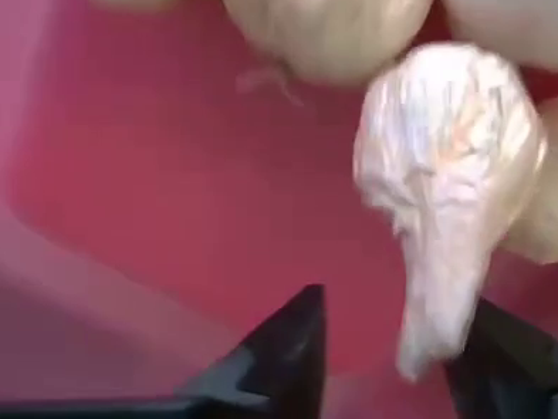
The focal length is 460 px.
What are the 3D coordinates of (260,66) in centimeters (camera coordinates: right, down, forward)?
(-0.5, -4.2, 13.9)

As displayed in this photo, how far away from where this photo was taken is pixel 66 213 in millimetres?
196

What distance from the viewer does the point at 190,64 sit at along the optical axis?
0.485 ft

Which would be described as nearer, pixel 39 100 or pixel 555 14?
pixel 555 14

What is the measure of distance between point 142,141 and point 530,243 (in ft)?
0.423

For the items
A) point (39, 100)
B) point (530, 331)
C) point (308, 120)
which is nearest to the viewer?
point (530, 331)

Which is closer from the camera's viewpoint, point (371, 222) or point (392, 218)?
point (392, 218)

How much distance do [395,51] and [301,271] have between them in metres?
0.113

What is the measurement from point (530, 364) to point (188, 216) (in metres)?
0.141

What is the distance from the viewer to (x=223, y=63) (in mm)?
144

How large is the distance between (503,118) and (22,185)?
7.16 inches

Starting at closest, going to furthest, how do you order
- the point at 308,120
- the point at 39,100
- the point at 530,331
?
the point at 530,331
the point at 308,120
the point at 39,100

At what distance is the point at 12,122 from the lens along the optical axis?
0.178m

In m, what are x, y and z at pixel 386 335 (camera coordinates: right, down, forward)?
(0.048, 0.056, 0.197)

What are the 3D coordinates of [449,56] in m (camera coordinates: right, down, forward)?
(0.031, -0.028, 0.079)

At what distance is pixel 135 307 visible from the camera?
19.6 centimetres

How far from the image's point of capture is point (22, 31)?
15.7cm

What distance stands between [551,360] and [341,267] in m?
0.119

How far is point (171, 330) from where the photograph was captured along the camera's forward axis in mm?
196

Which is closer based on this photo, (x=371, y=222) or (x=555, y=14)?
(x=555, y=14)

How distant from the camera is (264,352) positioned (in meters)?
0.070

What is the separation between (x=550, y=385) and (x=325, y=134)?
10.6 centimetres

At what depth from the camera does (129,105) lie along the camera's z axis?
0.162 m
